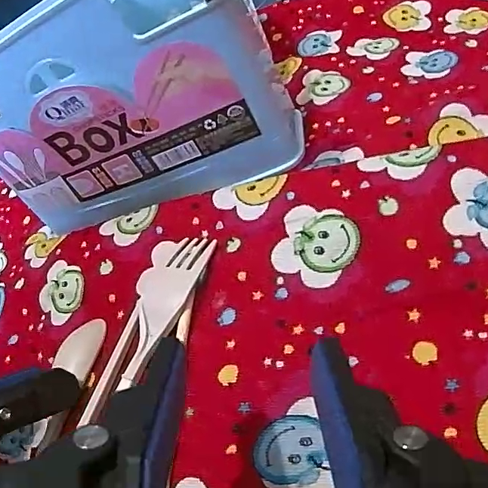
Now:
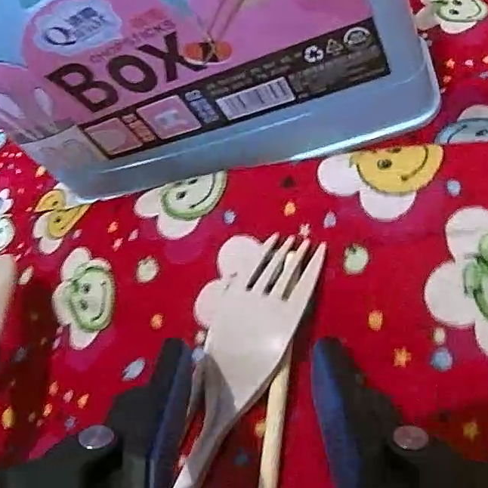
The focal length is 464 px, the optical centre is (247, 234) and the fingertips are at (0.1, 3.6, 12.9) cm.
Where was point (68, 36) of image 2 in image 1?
[60, 113]
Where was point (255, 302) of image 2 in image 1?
[170, 274]
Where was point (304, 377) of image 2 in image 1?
[200, 316]
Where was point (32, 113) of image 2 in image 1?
[30, 166]
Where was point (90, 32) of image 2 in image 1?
[73, 112]
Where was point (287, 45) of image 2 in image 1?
[193, 119]
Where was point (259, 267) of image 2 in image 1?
[174, 255]
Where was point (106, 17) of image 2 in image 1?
[83, 103]
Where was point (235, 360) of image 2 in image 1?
[156, 312]
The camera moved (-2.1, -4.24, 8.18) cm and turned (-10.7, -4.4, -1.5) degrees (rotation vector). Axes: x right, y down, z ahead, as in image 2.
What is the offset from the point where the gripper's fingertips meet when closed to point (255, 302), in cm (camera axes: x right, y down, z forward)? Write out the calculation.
Same point in image 1: (170, 274)
Lens distortion: small
Without the rotation = (170, 274) rotated by (10.7, 4.4, 1.5) degrees = (206, 186)
Parallax in y = 186 - 302 = -116 px
Pixels from centre = 186 - 234 = -48 px
Depth = (focal length * move down - pixels from centre * move ahead) / parallax = (464 * (-4.24) - (-48) * 8.18) / (-116) = (-1967.36 - (-392.64)) / (-116) = -1574.72 / (-116) = 13.6 cm
Right of the camera = (x - centre x) * depth / focal length = (255 - 247) * 13.6 / 464 = 0.2 cm
Down from the camera = (y - centre y) * depth / focal length = (302 - 234) * 13.6 / 464 = 2.0 cm
From the fingertips = (right, down, depth) - fingertips = (0.2, 2.0, 13.6) - (0.1, 3.6, 12.9) = (0.1, -1.6, 0.7) cm
Between the fingers? maybe
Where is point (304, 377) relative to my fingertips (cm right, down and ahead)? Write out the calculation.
Same point in image 1: (200, 316)
Lens distortion: small
Without the rotation = (200, 316) rotated by (10.7, 4.4, 1.5) degrees = (235, 228)
Parallax in y = 228 - 377 = -149 px
Pixels from centre = 228 - 234 = -6 px
Depth = (focal length * move down - pixels from centre * move ahead) / parallax = (464 * (-4.24) - (-6) * 8.18) / (-149) = (-1967.36 - (-49.08)) / (-149) = -1918.28 / (-149) = 12.9 cm
Right of the camera: about 1.7 cm
Down from the camera: about 4.1 cm
From the fingertips = (right, down, depth) - fingertips = (1.7, 4.1, 12.9) - (0.1, 3.6, 12.9) = (1.6, 0.5, 0.0) cm
Between the fingers? yes
